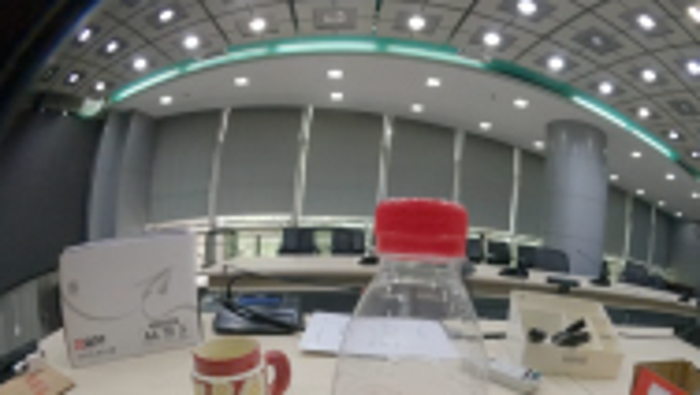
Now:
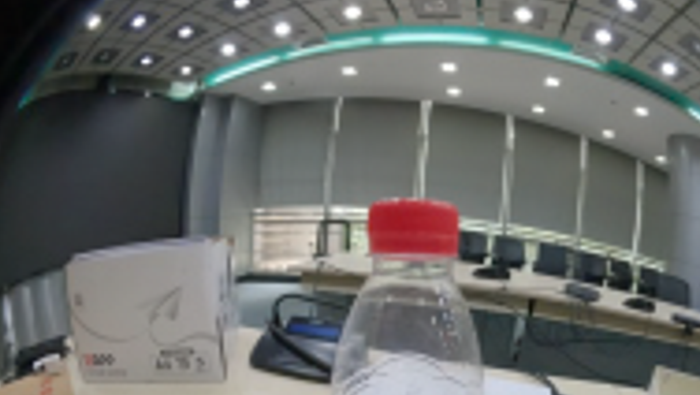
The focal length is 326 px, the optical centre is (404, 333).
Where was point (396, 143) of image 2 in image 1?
[278, 149]
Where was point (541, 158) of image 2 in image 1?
[417, 153]
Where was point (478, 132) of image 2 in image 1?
[357, 133]
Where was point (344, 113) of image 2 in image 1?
[231, 123]
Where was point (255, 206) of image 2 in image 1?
[146, 222]
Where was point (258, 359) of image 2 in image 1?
[223, 326]
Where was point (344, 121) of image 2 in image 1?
[230, 130]
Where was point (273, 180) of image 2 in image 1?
[163, 195]
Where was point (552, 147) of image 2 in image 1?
[428, 142]
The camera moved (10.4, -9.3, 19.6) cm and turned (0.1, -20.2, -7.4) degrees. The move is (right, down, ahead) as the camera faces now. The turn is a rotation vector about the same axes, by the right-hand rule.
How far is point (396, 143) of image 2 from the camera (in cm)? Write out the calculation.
Match in image 1: (278, 149)
Lens distortion: too large to triangulate
Depth ≈ 441.5 cm
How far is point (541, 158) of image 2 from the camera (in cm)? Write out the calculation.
Match in image 1: (417, 153)
Lens distortion: too large to triangulate
Depth ≈ 436.0 cm
